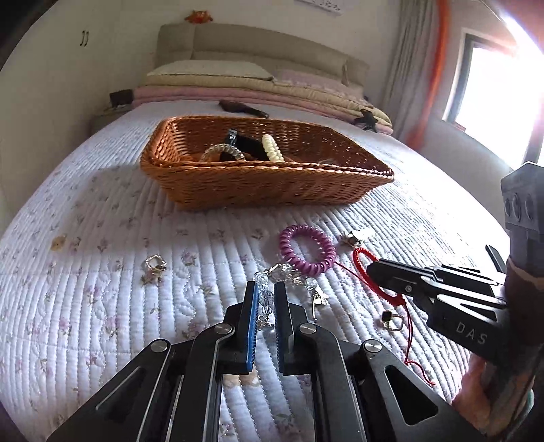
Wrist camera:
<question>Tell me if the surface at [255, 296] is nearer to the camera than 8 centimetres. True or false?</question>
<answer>false</answer>
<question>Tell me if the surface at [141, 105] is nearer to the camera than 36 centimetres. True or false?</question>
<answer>false</answer>
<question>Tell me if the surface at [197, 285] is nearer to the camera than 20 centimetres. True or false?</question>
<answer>true</answer>
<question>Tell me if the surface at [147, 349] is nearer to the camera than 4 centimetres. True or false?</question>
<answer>false</answer>
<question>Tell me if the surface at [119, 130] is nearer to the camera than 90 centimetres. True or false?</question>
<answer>true</answer>
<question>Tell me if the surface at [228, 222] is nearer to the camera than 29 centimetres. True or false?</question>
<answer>true</answer>
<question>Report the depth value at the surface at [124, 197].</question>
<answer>Estimated at 19.8 centimetres.</answer>
